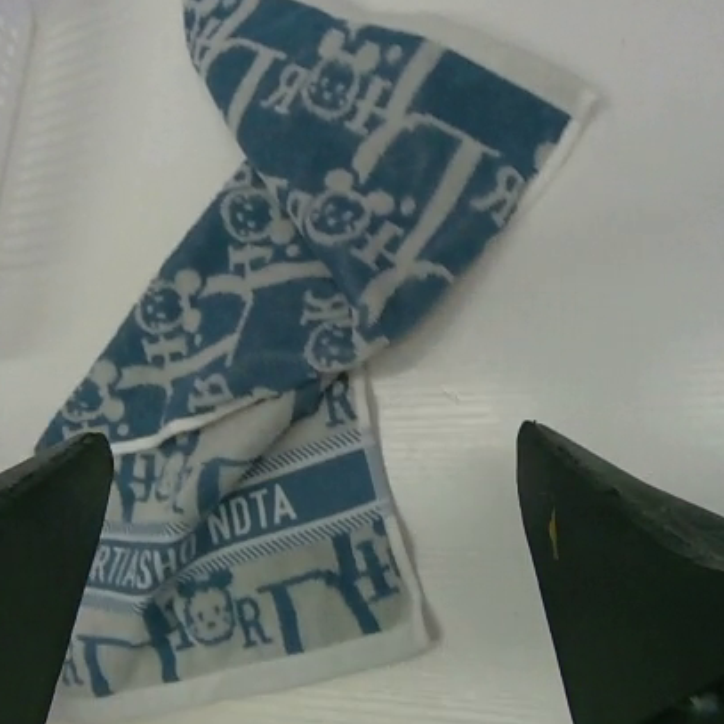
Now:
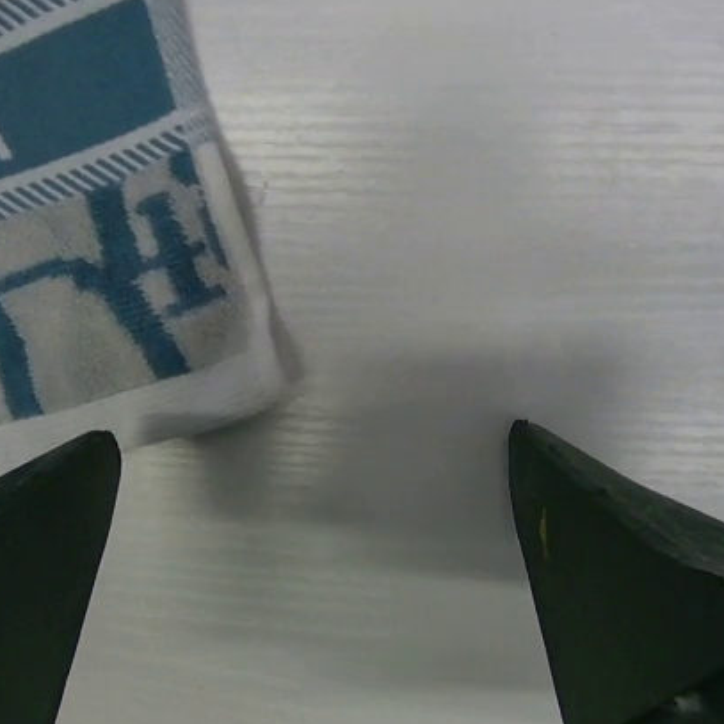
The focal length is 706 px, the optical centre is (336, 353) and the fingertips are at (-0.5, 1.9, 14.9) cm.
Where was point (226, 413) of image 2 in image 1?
[399, 654]
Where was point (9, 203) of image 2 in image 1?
[294, 540]
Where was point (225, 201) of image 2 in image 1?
[399, 545]
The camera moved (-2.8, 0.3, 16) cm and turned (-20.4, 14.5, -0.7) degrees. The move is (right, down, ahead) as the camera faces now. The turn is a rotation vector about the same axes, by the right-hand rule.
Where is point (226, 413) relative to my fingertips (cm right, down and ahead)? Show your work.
In image 1: (399, 654)
Lens distortion: small, but there's too little parallax to triangulate reliably
Estimated depth ≈ 16.0 cm
Right of the camera = (x − centre x) × depth / focal length = (226 − 336) × 16.0 / 706 = -2.5 cm
Down from the camera = (y − centre y) × depth / focal length = (413 − 353) × 16.0 / 706 = 1.4 cm
From the fingertips = (right, down, depth) − fingertips = (-2.5, 1.4, 16.0) − (-0.5, 1.9, 14.9) = (-2.0, -0.5, 1.1) cm
Would the fingertips close on that exact spot? maybe
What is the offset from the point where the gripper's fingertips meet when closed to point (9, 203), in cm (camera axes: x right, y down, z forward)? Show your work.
In image 1: (294, 540)
Lens distortion: small
With the camera's turn undone = (294, 540) rotated by (20.4, -14.5, 0.7) degrees = (109, 284)
Disparity in x = 109 − 9 = 100 px
Pixels from centre = 109 − 336 = -227 px
Depth = (focal length × move right − pixels from centre × move ahead) / disparity = (706 × (-2.8) − (-227) × 16) / 100 = (-1976.8 − (-3632)) / 100 = 1655.2 / 100 = 16.6 cm
Right of the camera = (x − centre x) × depth / focal length = (9 − 336) × 16.6 / 706 = -7.7 cm
Down from the camera = (y − centre y) × depth / focal length = (203 − 353) × 16.6 / 706 = -3.5 cm
From the fingertips = (right, down, depth) − fingertips = (-7.7, -3.5, 16.6) − (-0.5, 1.9, 14.9) = (-7.2, -5.4, 1.7) cm
Would the fingertips close on that exact spot? no
